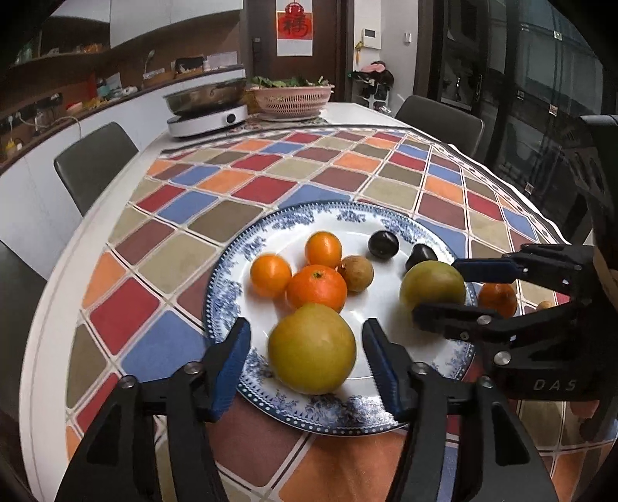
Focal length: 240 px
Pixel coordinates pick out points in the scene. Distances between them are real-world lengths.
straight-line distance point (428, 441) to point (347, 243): 18.9cm
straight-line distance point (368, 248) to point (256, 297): 11.1cm
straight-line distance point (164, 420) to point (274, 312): 11.4cm
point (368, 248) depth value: 21.6cm
